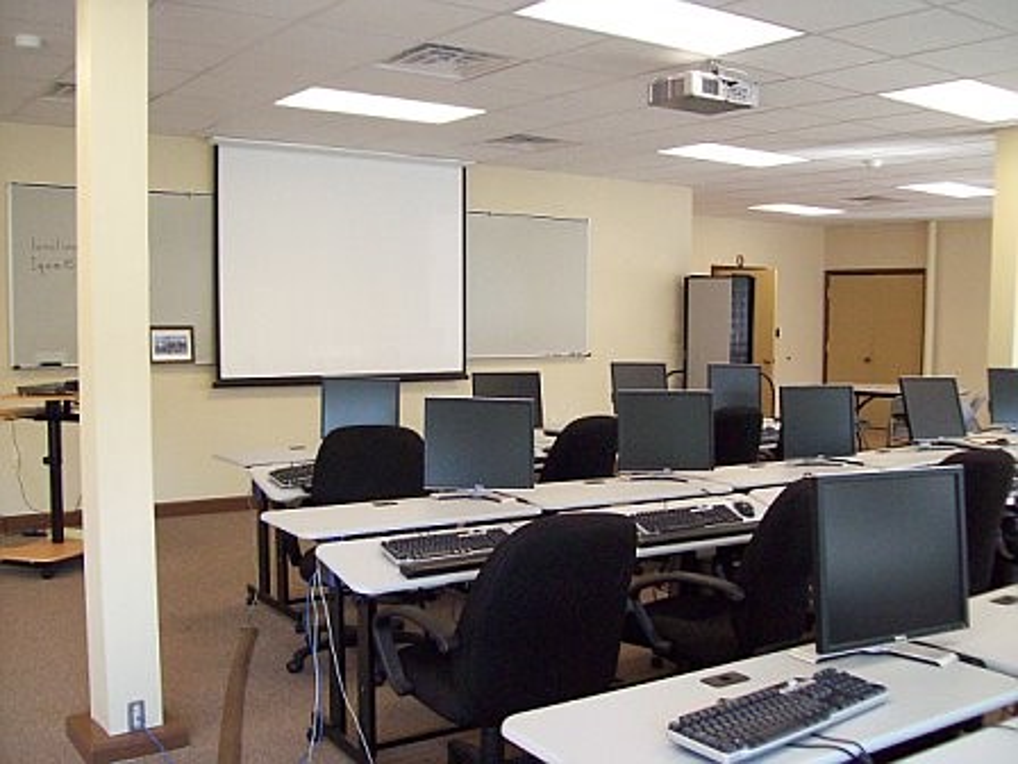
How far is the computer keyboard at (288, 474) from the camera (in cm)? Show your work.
Endpoints: (269, 475), (312, 475)
Actual size ≈ 20.0 cm
Size in the image = 312 - 269 = 43 px
Focal length ≈ 1010 px
Distance = focal length × actual size / size in the image = 1010 × 20.0 / 43 = 469.8 cm
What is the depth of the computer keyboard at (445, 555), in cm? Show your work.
Endpoints: (382, 547), (510, 532)
Actual size ≈ 39.6 cm
Size in the image = √((510 - 382)² + (547 - 532)²) = 129 px
Distance = focal length × actual size / size in the image = 1010 × 39.6 / 129 = 310.0 cm
